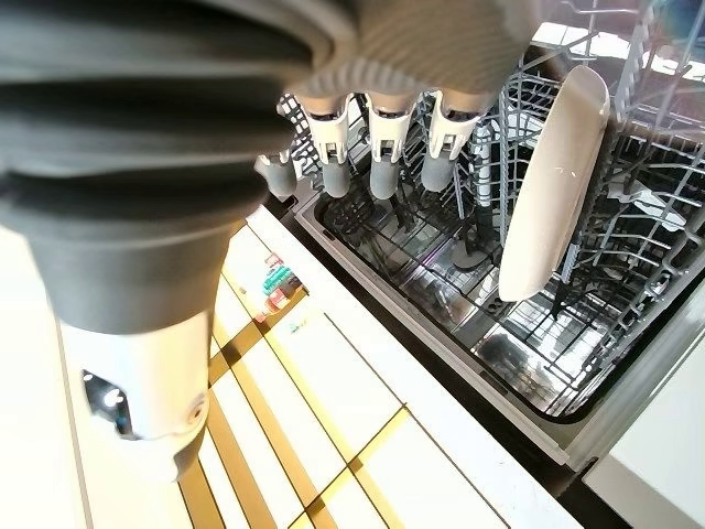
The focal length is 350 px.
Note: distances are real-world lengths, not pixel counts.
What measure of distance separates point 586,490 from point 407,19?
1.244 feet

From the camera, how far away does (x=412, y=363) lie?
38.6cm

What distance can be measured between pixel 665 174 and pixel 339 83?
34.0 cm

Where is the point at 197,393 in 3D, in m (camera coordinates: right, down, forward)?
(-0.029, 0.024, 0.074)

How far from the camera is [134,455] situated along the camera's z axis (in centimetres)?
7.2

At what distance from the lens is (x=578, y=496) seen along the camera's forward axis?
29.6 cm

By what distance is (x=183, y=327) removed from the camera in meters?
0.064

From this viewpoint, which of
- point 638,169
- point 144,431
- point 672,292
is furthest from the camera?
point 638,169

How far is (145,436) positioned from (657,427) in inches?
15.11

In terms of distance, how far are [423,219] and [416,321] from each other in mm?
249

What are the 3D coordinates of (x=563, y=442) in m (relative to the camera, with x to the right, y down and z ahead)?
(0.220, 0.156, 0.336)

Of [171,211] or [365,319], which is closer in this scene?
[171,211]

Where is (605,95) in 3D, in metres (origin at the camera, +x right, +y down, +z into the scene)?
(0.173, -0.120, 0.223)

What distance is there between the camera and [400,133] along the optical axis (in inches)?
5.82

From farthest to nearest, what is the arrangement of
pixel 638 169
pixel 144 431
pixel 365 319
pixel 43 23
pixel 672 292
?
pixel 365 319, pixel 638 169, pixel 672 292, pixel 144 431, pixel 43 23

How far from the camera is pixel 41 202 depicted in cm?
4.6

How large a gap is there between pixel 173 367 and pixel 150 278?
0.020m

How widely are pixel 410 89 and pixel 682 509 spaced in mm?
373

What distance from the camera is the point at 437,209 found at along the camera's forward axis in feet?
2.116

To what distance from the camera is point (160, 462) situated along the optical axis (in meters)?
0.075

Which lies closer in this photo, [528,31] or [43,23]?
[43,23]

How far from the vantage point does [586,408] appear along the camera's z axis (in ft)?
1.174

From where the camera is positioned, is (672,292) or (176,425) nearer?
(176,425)
